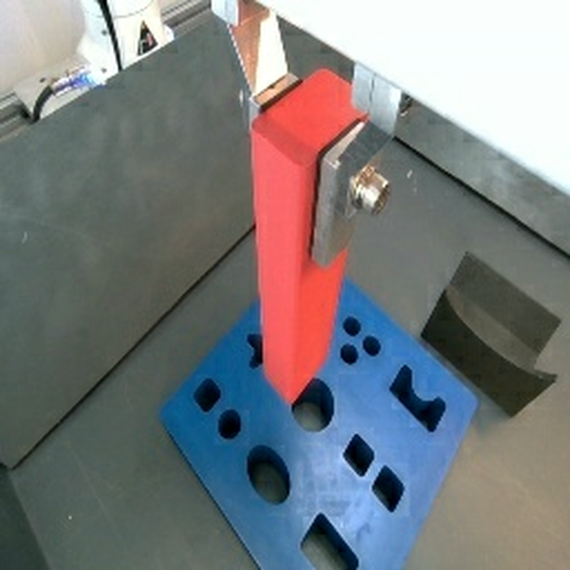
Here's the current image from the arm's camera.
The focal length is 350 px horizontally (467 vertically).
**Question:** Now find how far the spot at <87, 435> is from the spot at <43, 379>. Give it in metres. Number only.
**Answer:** 0.064

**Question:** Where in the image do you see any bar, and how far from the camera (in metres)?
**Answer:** <303, 234>, 0.138 metres

